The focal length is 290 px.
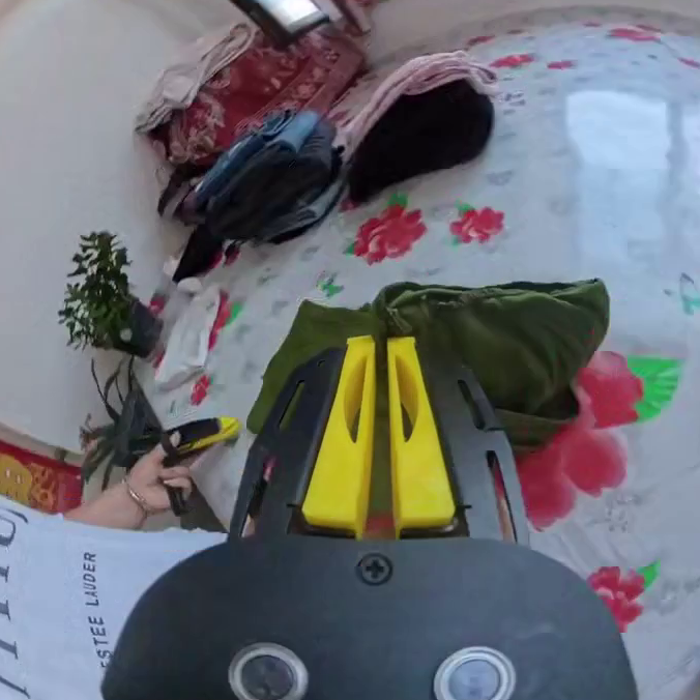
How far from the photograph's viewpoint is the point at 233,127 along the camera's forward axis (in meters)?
0.83

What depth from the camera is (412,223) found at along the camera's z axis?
0.43m

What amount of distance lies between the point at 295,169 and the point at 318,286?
0.823 ft

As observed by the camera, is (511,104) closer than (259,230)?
Yes

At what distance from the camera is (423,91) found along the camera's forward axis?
0.33m

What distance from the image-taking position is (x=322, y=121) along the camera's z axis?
563mm

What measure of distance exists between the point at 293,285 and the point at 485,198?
36.9 centimetres

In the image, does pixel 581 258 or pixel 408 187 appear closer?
pixel 581 258

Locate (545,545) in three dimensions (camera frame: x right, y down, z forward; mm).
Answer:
(158, 161, 174)

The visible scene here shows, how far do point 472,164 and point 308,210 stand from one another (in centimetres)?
33.9

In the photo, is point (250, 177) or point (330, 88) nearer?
point (250, 177)

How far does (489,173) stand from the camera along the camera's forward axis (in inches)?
14.73

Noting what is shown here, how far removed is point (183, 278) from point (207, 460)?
789 mm

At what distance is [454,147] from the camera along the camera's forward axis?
39.9 centimetres

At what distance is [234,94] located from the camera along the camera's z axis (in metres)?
0.81

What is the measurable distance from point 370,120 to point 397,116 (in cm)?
5.3

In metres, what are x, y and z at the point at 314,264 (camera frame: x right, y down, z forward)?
(-0.068, -0.161, 0.534)

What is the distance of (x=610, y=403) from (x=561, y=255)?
17.2 centimetres

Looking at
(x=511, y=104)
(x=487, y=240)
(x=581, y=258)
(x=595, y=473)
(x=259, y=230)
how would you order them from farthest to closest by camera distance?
(x=259, y=230), (x=511, y=104), (x=487, y=240), (x=581, y=258), (x=595, y=473)

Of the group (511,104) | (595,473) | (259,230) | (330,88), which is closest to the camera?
(595,473)

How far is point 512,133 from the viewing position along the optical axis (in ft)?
1.25

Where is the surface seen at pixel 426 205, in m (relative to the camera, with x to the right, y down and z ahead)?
(0.123, -0.233, 0.426)

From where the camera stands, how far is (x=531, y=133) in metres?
0.35
